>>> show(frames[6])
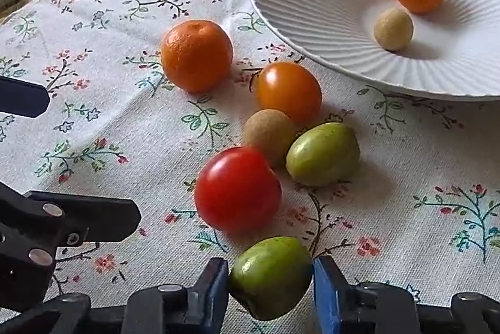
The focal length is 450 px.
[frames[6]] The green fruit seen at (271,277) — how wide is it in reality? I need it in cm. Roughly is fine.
Approx. 3 cm
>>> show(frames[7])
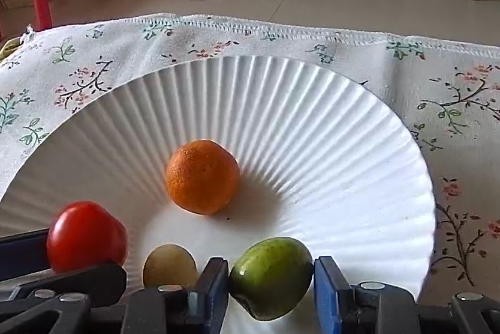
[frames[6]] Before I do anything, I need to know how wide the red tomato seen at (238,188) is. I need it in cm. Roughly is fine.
Approx. 4 cm
